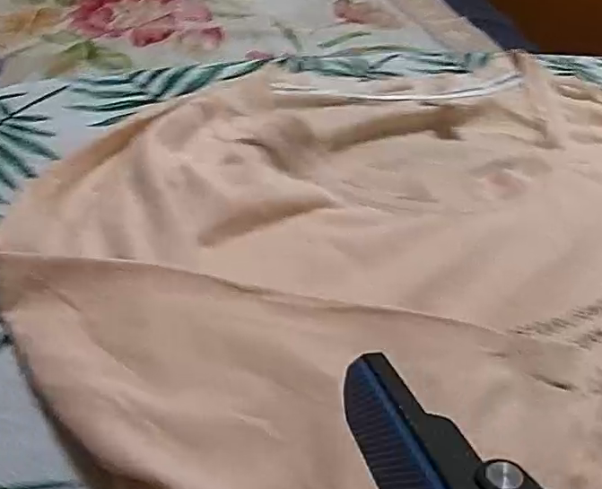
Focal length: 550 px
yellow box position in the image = not in frame
foreground pick, point column 320, row 291 vs point column 156, row 353 = point column 156, row 353
floral blanket pixel = column 130, row 20
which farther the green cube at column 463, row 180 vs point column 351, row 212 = no green cube visible
nearest pick (point column 327, row 195, point column 242, row 354) = point column 242, row 354
